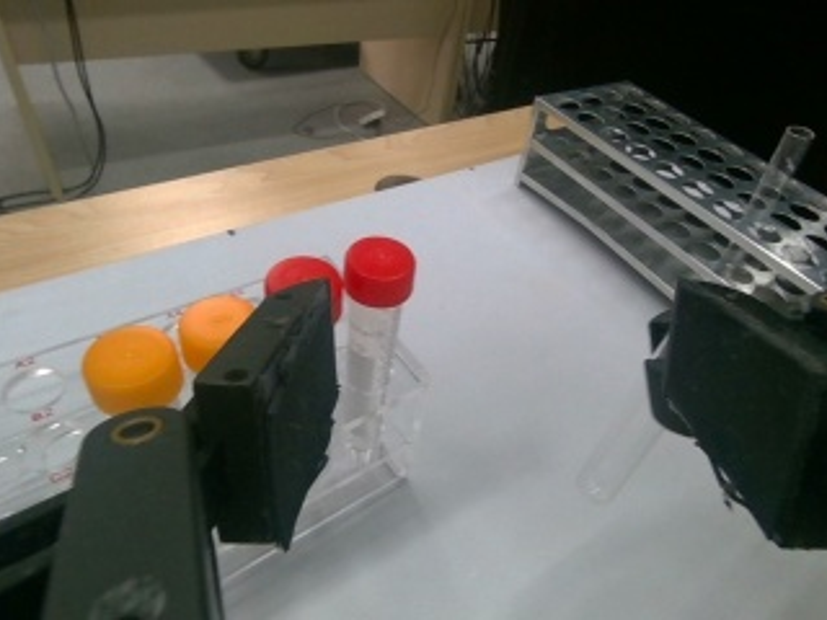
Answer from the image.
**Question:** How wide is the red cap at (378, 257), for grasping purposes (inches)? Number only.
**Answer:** 0.8

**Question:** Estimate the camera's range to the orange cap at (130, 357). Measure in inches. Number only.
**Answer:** 5.2

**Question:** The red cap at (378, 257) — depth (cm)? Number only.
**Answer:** 16.4

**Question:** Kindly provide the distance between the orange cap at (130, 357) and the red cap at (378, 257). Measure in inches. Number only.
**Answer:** 2.7

